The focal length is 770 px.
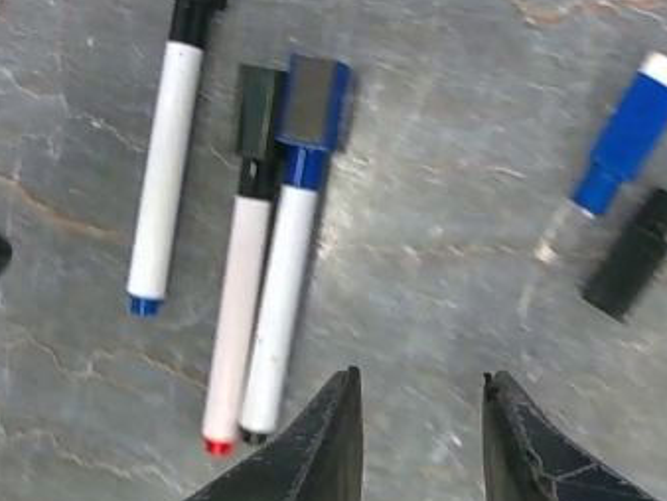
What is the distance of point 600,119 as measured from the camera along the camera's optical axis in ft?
0.63

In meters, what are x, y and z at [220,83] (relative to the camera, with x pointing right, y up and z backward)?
(-0.030, 0.044, -0.215)

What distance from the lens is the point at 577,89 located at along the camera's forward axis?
0.633 feet

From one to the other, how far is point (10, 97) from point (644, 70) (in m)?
0.17

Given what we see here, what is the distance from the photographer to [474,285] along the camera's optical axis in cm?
20.2

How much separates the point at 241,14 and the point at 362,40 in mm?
33

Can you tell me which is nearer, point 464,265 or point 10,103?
point 464,265

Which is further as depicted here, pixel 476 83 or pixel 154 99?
pixel 154 99

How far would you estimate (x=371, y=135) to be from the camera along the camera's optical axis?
20.6 cm

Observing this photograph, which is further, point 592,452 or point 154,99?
point 154,99

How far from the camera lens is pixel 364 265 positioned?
0.684 feet

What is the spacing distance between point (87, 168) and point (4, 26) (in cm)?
4.5

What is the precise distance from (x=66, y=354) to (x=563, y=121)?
0.503 ft

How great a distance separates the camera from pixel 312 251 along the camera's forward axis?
212 millimetres

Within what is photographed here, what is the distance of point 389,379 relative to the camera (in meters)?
0.21

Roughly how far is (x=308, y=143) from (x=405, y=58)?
0.112 ft

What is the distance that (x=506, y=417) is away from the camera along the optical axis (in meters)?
0.11

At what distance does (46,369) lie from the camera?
23.2 centimetres

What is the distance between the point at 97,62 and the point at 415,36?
8.7cm

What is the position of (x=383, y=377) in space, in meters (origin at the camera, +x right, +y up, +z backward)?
(0.014, -0.035, -0.209)

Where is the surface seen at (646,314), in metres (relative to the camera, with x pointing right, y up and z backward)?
(0.081, -0.016, -0.191)
